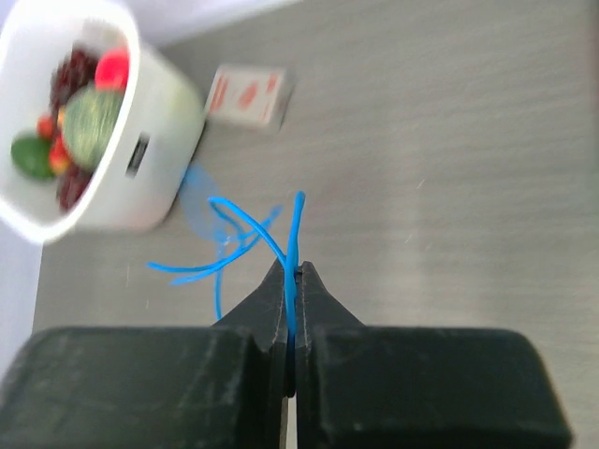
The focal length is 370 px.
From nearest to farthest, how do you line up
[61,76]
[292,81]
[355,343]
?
[355,343] < [292,81] < [61,76]

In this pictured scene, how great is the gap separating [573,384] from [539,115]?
0.773 feet

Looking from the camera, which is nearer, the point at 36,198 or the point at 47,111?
the point at 36,198

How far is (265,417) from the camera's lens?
61 millimetres

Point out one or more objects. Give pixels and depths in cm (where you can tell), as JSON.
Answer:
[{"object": "thin blue cable", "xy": [237, 253]}, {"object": "box", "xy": [248, 96], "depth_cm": 46.1}, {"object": "table", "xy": [459, 140], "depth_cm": 36.5}]

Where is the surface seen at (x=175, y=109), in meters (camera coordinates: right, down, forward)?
(-0.158, -0.143, 0.458)

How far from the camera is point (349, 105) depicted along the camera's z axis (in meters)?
0.425

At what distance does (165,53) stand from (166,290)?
378mm

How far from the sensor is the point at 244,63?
508 millimetres

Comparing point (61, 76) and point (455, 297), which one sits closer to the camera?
point (455, 297)

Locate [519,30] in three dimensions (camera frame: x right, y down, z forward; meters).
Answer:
(0.213, -0.189, 0.353)

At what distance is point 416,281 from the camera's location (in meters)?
0.365

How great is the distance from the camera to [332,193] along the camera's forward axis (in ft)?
1.375

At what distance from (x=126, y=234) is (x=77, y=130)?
0.570ft

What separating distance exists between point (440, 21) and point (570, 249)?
0.872 feet

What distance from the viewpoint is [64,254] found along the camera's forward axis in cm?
63.6

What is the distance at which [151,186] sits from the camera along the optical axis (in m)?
0.471

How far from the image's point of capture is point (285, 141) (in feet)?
1.501
